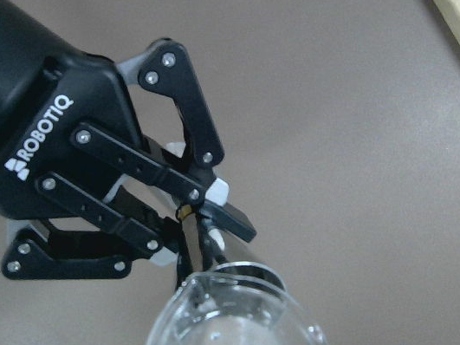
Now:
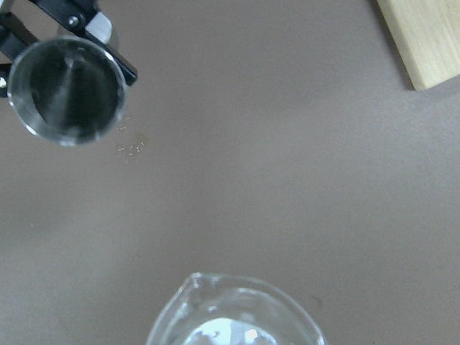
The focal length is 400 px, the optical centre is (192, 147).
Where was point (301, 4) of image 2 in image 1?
[380, 71]
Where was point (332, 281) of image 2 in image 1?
out of view
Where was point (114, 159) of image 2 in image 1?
hidden
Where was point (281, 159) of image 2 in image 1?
[375, 252]
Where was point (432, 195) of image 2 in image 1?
out of view
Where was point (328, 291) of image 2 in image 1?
out of view
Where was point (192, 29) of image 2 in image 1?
[256, 111]
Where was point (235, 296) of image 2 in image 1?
out of view
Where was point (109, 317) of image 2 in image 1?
out of view
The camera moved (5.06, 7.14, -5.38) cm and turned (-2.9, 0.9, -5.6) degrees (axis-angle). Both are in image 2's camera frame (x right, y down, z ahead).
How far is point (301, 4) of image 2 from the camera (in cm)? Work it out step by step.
Same point in image 1: (380, 71)
Lens distortion: small
With the camera's turn undone = (380, 71) rotated by (2.9, -0.9, 5.6) degrees = (382, 69)
Shift in x = 382 - 301 = 81 px
Pixels from centre = 382 - 192 = 190 px
Depth = (focal length * move right - pixels from centre * move ahead) / shift = (400 * 5.06 - 190 * (-5.38)) / 81 = (2024 - (-1022.2)) / 81 = 3046.2 / 81 = 37.6 cm
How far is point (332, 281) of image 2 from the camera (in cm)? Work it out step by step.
Same point in image 1: out of view, so can't triangulate
Estimated depth: about 39.6 cm
